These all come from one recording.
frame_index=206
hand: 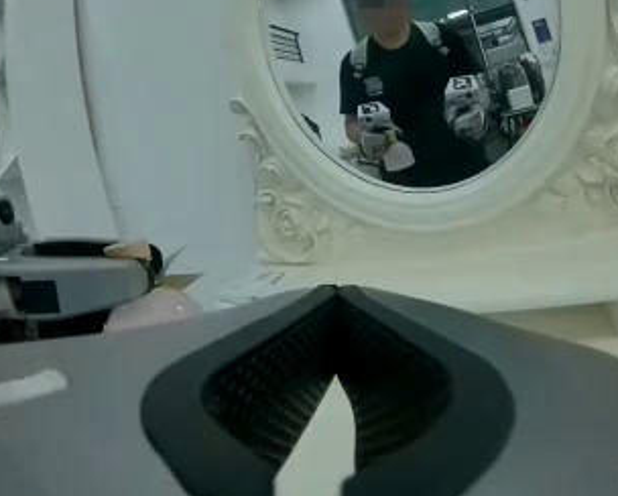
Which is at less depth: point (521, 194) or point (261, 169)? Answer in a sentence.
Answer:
Point (521, 194) is the nearer one.
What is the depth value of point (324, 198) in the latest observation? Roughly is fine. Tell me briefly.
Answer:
Close to 47 centimetres.
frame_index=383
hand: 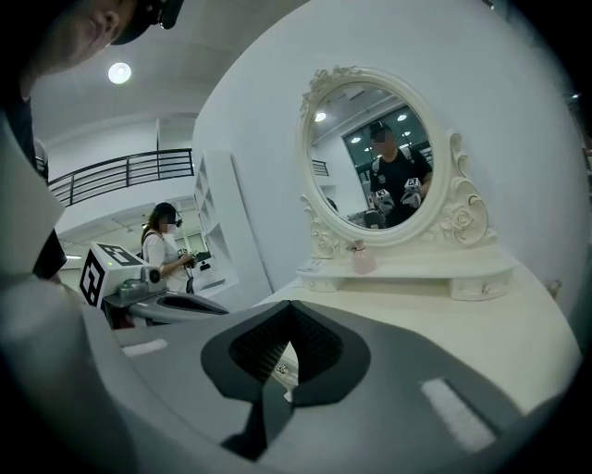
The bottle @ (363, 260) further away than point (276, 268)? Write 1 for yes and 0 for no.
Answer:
0
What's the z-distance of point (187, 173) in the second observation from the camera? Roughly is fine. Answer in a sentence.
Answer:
It's roughly 273 centimetres from the lens.
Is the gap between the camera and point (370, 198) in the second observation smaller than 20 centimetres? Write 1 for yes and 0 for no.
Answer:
0
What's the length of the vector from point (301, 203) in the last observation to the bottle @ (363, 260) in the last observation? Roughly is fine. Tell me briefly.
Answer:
Estimated: 42 centimetres.
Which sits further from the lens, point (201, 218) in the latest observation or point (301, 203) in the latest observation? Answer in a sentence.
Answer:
Point (201, 218) in the latest observation is the farther one.
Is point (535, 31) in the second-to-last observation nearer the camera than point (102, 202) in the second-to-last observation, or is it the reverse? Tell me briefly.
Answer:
Point (535, 31) in the second-to-last observation, I think.
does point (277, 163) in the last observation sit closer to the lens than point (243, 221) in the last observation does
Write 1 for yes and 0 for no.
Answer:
1
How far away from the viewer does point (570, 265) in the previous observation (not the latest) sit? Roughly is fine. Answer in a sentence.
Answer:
The camera is 30 centimetres from point (570, 265) in the previous observation (not the latest).
